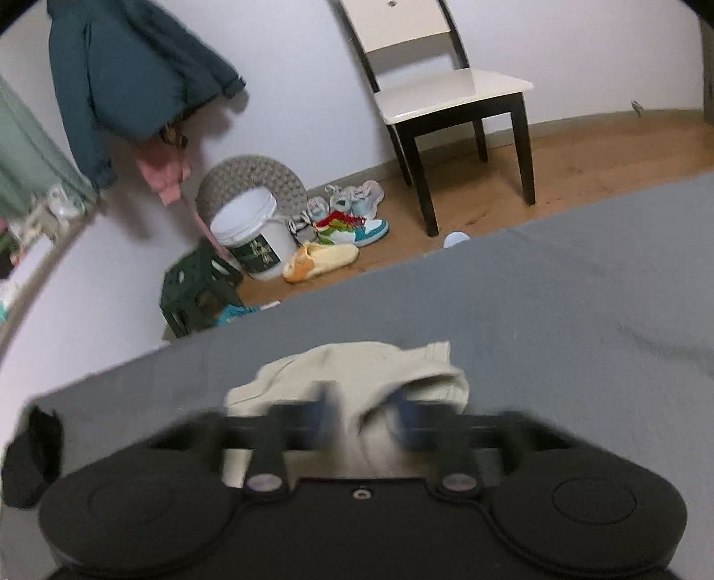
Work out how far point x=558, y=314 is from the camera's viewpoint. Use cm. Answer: 19.6cm
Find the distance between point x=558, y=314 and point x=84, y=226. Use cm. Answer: 124.5cm
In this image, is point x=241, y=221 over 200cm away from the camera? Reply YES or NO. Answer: NO
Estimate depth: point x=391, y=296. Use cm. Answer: 25.8cm
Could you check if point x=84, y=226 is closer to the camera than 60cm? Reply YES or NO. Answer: NO
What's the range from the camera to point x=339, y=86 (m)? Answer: 1.040m
